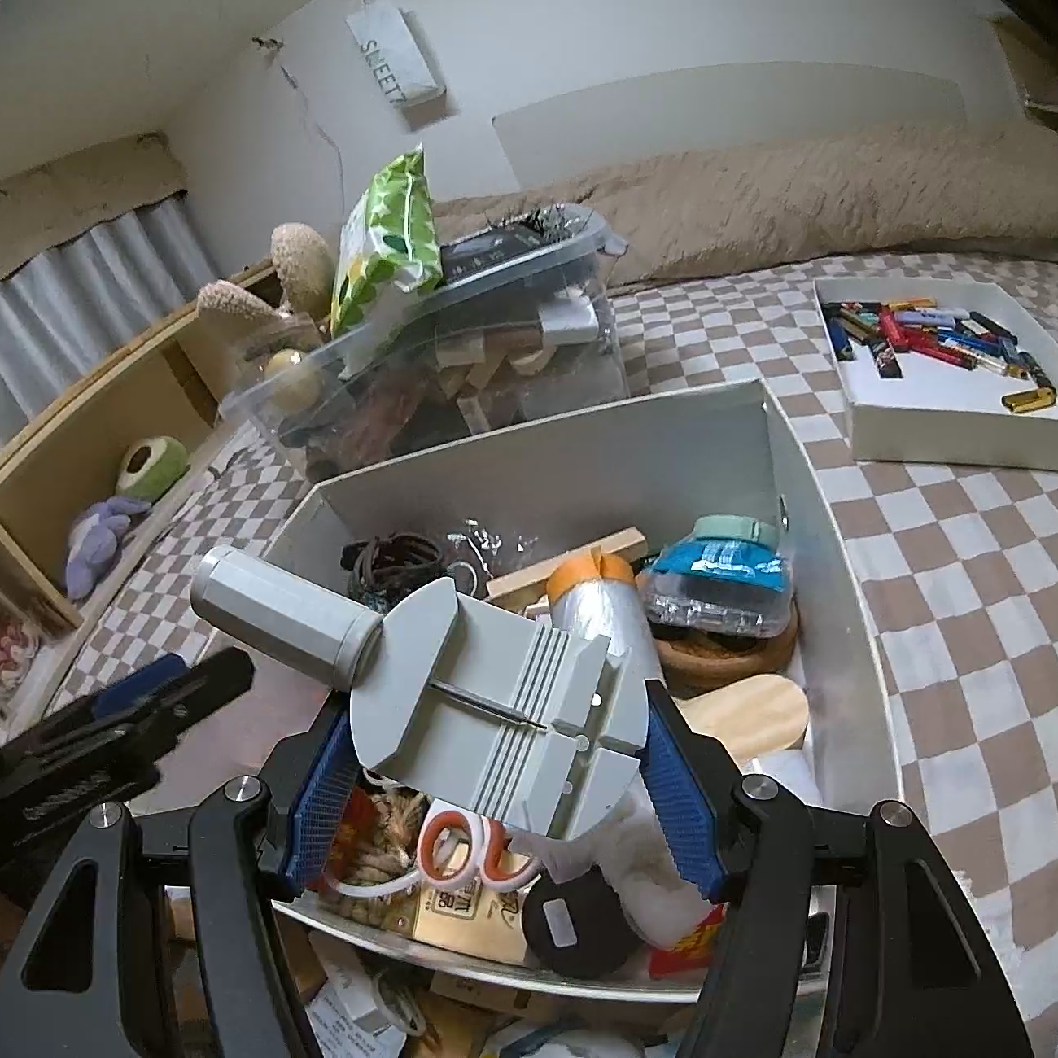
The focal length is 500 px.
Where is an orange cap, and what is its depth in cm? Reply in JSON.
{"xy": [592, 563], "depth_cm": 21.4}
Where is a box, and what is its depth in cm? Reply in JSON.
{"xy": [511, 343], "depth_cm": 37.7}
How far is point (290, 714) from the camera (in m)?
0.293
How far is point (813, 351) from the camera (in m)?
0.420
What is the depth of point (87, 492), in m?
0.733
